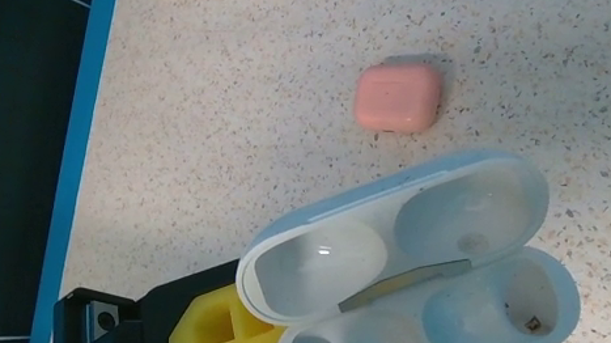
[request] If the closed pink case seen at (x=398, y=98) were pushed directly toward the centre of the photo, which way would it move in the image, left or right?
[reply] left
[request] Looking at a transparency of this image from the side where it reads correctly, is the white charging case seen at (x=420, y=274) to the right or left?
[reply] right
